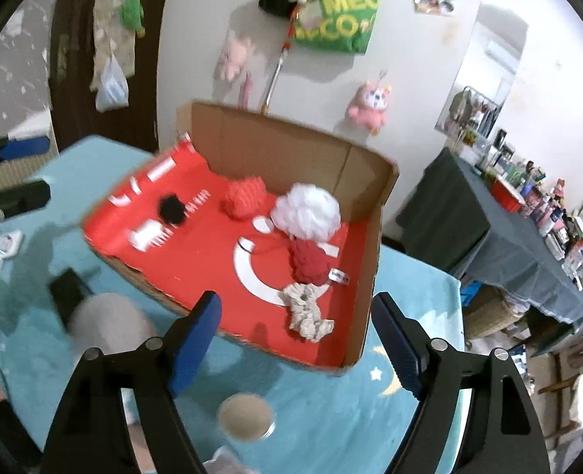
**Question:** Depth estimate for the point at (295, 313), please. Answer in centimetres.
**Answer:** Roughly 25.2 cm.

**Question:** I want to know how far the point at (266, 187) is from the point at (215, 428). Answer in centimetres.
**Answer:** ~36.5 cm

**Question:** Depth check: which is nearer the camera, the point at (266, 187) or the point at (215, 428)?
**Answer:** The point at (215, 428) is the nearer one.

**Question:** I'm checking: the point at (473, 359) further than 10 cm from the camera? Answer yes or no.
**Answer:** no

